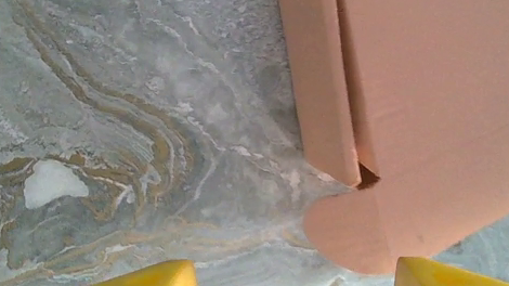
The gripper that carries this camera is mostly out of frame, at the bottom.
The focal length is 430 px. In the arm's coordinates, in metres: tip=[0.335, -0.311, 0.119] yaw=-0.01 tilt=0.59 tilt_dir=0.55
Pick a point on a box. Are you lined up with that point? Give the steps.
Box: at (445, 67)
Spot straight below the gripper: (176, 174)
Gap right in the image: about 0.104 m
Gap up in the image: about 0.043 m
Image right, in the arm's axes = (cos(yaw), sin(yaw)) = (cos(-0.01), sin(-0.01)) = (1.000, -0.010)
Image up, in the arm's axes = (-sin(yaw), cos(yaw)) = (0.010, 1.000)
Move = gap right * image right + gap up * image up = 0.104 * (1.000, -0.010) + 0.043 * (0.010, 1.000) = (0.104, 0.042) m
Target = tip + move = (0.335, -0.311) + (0.104, 0.042) = (0.439, -0.269) m
Distance to move = sqrt(0.104^2 + 0.042^2) = 0.112 m
Lined up (within 0.02 m)? 0.112 >= 0.02, so no
